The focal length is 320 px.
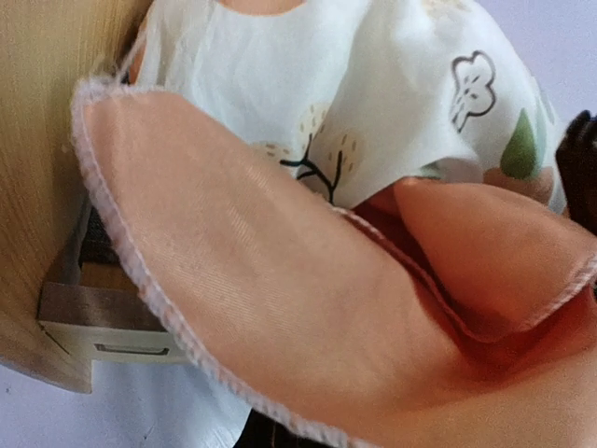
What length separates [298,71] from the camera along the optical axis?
0.070m

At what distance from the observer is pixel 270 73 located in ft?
0.229

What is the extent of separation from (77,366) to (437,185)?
131 millimetres

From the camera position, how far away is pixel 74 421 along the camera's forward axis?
0.107m

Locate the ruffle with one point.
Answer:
[279, 281]

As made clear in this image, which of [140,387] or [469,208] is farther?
[140,387]

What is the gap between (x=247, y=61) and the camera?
69 mm

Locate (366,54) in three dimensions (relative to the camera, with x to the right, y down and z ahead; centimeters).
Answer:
(1.8, -3.9, 6.8)

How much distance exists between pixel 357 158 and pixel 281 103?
0.075 feet

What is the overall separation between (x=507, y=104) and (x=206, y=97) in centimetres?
7.9

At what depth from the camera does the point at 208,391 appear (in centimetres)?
14.6

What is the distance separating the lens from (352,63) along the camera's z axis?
0.071 metres

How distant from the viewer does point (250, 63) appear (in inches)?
2.71

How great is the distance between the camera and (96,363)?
0.129 meters

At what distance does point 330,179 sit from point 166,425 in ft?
0.461

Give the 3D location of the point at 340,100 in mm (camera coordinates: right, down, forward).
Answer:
(13, -30, 75)

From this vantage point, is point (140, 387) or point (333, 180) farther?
point (140, 387)
